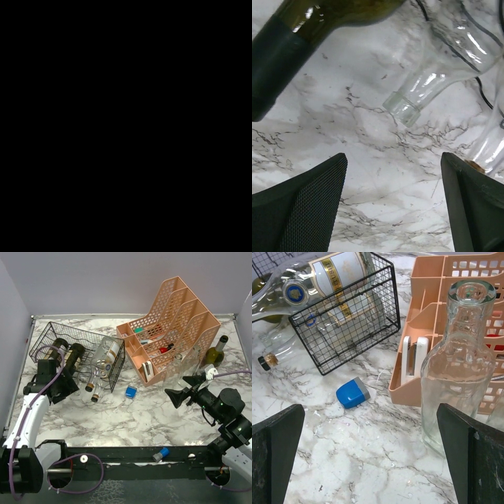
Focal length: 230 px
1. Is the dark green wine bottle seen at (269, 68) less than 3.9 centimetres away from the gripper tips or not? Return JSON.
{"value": false}
